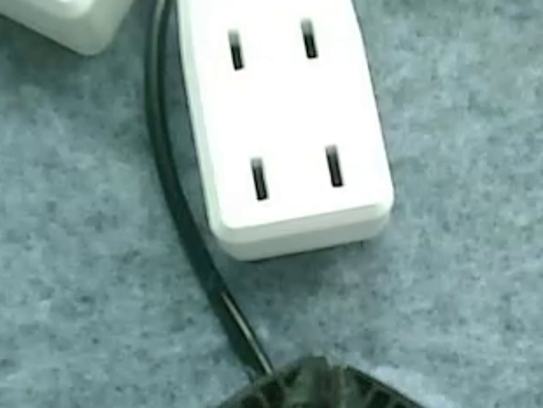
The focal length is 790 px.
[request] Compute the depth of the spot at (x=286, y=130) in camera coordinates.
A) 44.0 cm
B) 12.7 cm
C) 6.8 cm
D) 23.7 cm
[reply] B
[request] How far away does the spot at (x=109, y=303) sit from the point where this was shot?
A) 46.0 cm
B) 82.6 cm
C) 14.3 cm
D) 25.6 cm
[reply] C
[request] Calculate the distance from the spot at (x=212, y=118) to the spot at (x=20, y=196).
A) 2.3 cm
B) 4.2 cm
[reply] B
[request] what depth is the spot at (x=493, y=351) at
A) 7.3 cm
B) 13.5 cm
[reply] B
